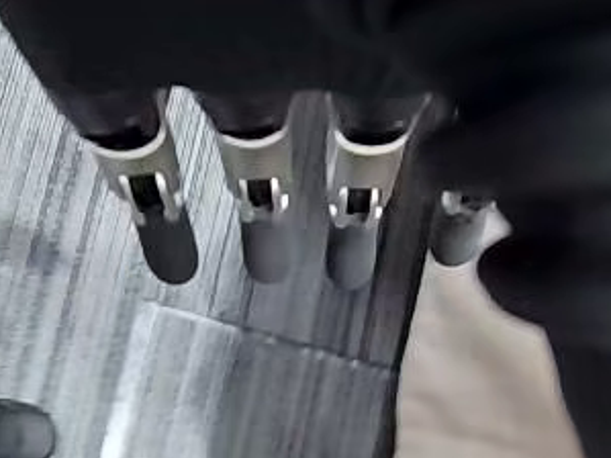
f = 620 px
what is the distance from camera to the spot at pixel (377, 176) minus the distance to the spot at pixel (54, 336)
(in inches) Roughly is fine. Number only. -14
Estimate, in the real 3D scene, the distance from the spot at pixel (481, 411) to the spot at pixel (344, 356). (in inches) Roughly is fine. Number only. 6
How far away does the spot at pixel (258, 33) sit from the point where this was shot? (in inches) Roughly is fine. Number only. 3
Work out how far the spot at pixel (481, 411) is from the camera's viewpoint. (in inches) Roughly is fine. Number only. 22
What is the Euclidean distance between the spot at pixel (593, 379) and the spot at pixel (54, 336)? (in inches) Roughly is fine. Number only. 21
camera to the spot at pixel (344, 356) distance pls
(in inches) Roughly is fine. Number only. 24
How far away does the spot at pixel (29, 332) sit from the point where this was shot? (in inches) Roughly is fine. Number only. 20
